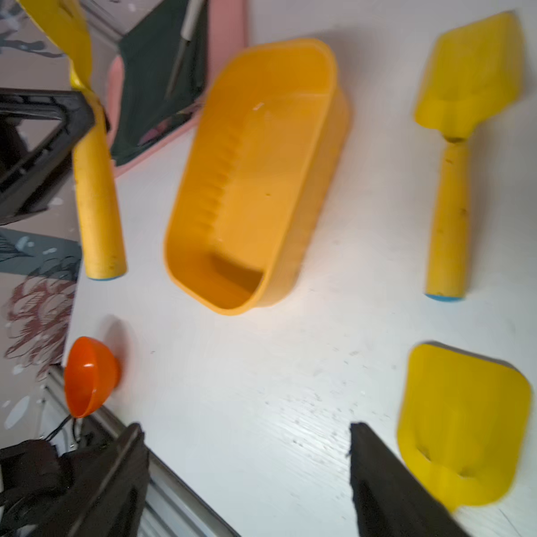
What side-to-side motion aligns the claw with the wooden handle at pixel (450,230)?
(a) 14 cm to the left (b) 14 cm to the right
(b)
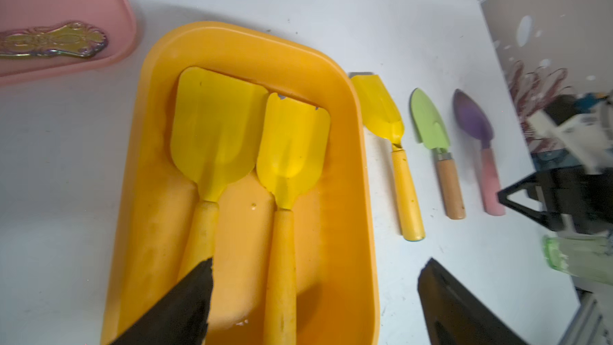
What side-to-side motion aligns the claw with the purple shovel at pixel (469,115)?
(a) 26 cm to the left (b) 26 cm to the right
(b)
